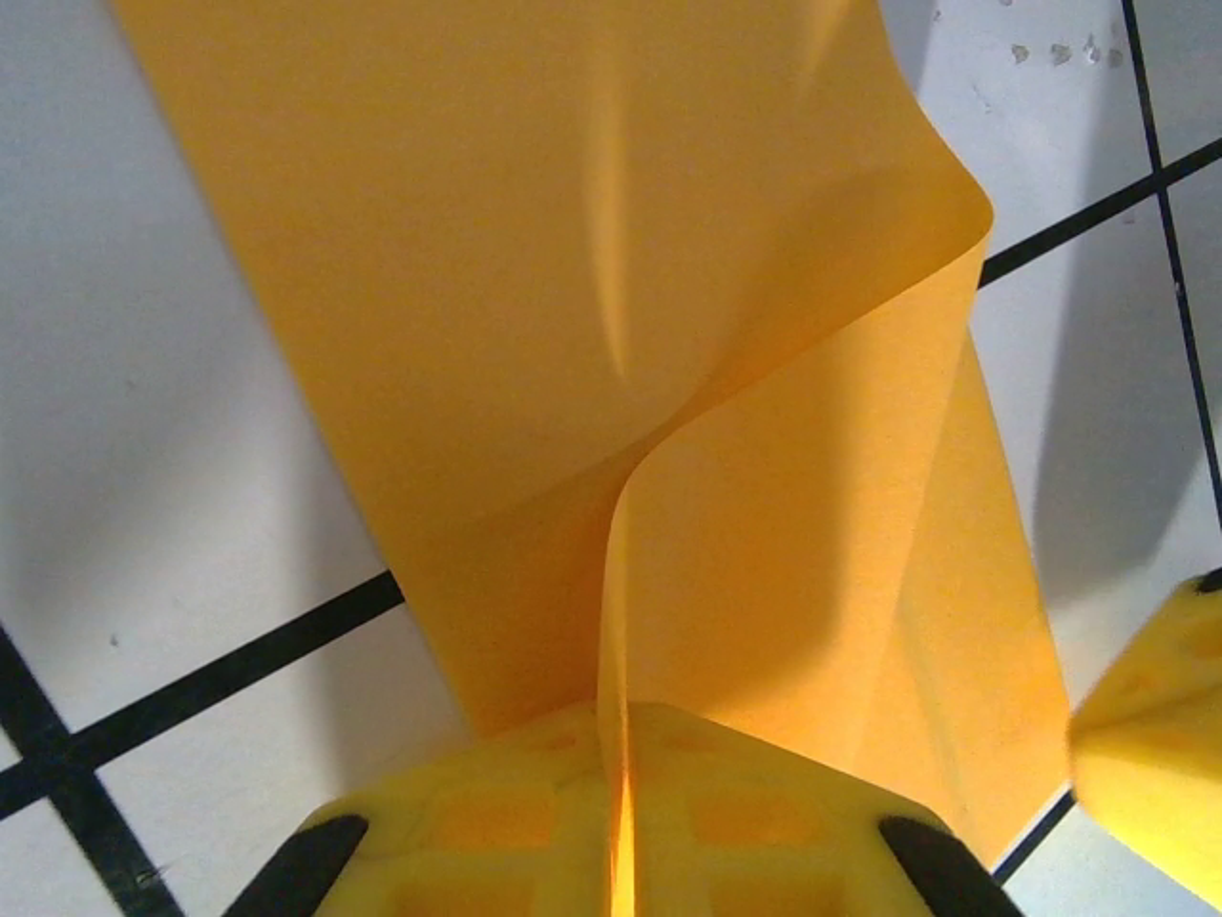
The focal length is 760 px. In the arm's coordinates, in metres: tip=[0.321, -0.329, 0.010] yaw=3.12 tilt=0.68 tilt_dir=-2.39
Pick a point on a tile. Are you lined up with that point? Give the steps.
Tile: pixel (180, 516)
Spot straight below the gripper: (614, 735)
Gap right in the picture ~ -0.048 m
Gap up in the picture ~ 0.029 m
Picture right, in the arm's axes = (cos(yaw), sin(yaw)) = (cos(3.12), sin(3.12)) = (-1.000, 0.022)
Picture up, in the arm's axes = (-sin(yaw), cos(yaw)) = (-0.022, -1.000)
Move = gap right * picture right + gap up * picture up = -0.048 * (-1.000, 0.022) + 0.029 * (-0.022, -1.000) = (0.047, -0.030) m
New position = tip + move = (0.321, -0.329) + (0.047, -0.030) = (0.368, -0.359) m
Length of the move = sqrt(0.047**2 + (-0.030)**2) = 0.056 m
Lined up (within 0.02 m)? 0.056 >= 0.02, so no
